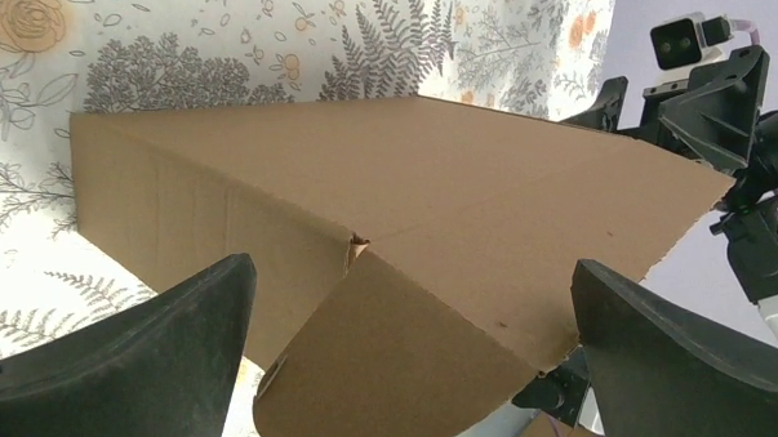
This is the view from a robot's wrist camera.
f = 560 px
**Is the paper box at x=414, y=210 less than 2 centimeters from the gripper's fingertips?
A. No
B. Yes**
A

